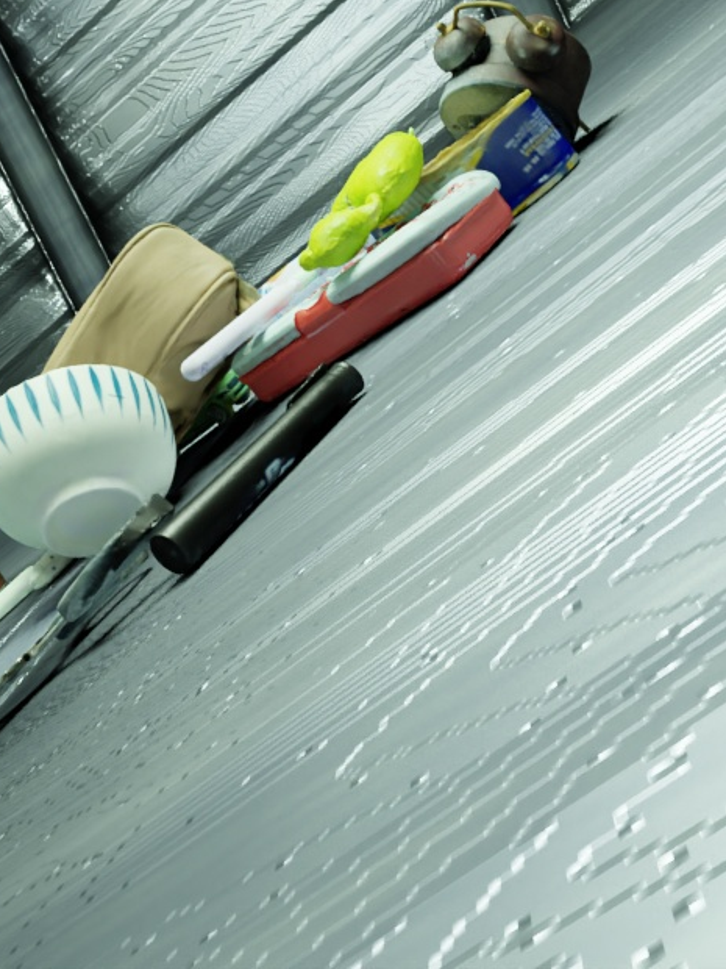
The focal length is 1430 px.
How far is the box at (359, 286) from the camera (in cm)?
80.7
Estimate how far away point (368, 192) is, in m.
0.767
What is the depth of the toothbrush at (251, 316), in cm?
84.6
